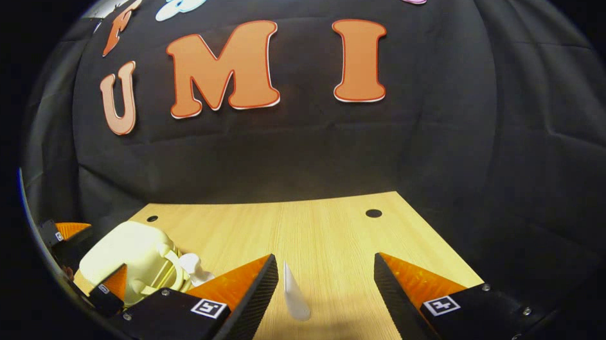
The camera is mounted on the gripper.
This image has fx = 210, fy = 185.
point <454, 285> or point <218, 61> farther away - Point <218, 61>
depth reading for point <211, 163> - 65.9 centimetres
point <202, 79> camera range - 51.8 centimetres
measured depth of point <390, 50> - 50.1 centimetres
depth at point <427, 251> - 40.6 centimetres
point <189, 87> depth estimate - 52.5 centimetres
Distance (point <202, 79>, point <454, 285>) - 70.2 centimetres
